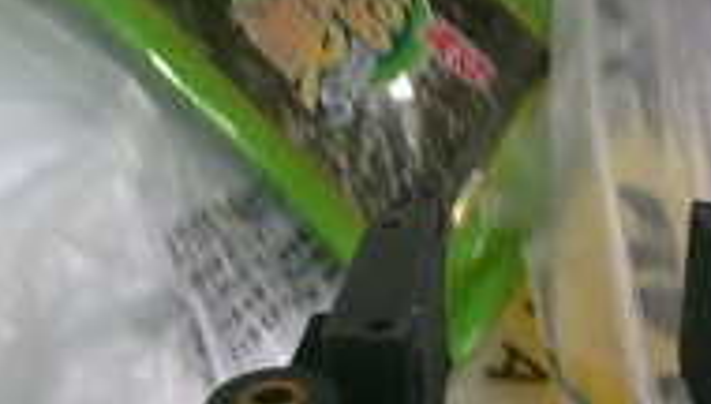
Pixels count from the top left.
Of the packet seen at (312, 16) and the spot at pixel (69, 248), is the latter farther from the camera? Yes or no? no
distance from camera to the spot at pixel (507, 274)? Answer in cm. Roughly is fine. 19
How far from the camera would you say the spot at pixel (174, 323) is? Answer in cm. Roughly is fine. 17
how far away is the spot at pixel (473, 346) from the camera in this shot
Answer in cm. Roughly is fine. 18
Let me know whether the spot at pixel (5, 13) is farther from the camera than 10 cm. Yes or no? yes
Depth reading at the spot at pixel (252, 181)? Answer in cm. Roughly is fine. 18
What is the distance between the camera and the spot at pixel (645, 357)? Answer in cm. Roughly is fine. 18
